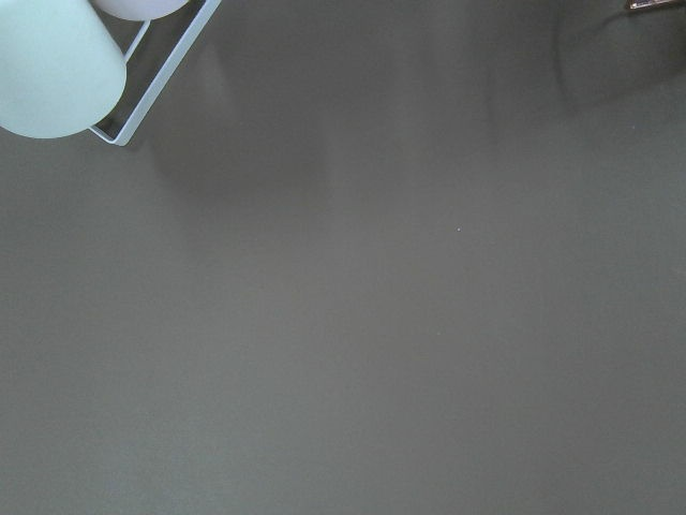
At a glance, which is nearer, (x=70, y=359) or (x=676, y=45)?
(x=676, y=45)

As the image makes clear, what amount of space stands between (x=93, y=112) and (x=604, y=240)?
329 millimetres

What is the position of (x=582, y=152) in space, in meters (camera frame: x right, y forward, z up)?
(0.164, 0.342, 0.074)

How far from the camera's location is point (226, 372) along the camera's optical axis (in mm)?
371

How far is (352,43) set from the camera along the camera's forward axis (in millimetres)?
348

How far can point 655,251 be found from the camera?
0.344 metres

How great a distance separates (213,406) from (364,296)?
0.141 m

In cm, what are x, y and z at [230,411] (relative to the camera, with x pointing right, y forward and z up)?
(-8.4, 37.3, -11.3)

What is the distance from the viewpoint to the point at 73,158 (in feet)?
1.206

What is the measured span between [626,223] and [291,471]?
299 mm

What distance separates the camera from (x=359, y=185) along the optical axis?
35.5 cm

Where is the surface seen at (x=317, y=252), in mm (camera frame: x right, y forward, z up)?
(-19, 360, 6)

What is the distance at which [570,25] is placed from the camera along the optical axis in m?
0.337

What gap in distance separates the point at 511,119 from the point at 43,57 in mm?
279

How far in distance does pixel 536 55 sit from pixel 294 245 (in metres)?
0.212

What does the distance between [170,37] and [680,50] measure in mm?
349

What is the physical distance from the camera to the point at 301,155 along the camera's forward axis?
35.6cm

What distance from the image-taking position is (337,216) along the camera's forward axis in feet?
1.173

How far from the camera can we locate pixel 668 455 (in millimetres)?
353
